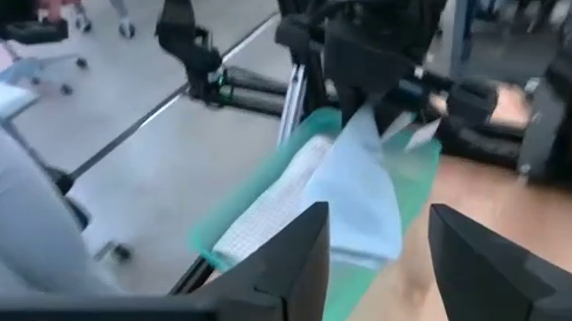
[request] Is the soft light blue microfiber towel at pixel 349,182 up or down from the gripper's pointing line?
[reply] Down.
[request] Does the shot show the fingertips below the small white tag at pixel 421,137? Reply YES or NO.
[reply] YES.
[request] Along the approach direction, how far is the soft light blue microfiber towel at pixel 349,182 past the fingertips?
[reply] 18.5 cm.
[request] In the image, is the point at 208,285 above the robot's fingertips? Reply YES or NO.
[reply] NO.
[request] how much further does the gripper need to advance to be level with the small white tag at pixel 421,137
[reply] 29.0 cm.
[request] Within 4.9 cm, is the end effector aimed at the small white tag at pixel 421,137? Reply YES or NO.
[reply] NO.
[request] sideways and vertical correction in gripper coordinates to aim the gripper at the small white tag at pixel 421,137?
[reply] Right: 7.2 cm, down: 5.6 cm.
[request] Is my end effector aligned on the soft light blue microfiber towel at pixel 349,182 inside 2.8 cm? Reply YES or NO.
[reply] NO.
